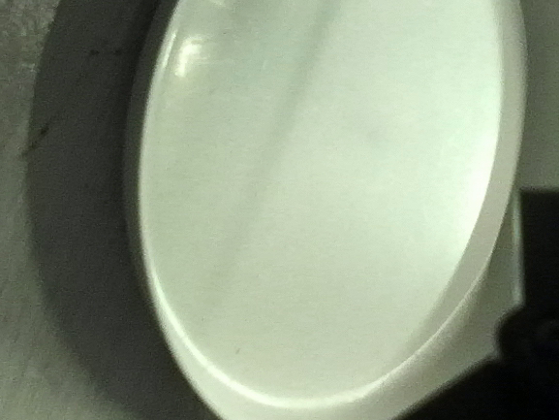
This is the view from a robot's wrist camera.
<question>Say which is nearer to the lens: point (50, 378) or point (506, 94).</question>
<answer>point (50, 378)</answer>
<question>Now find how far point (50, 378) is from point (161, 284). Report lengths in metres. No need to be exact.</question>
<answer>0.05</answer>
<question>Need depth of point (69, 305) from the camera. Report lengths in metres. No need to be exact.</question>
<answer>0.36</answer>
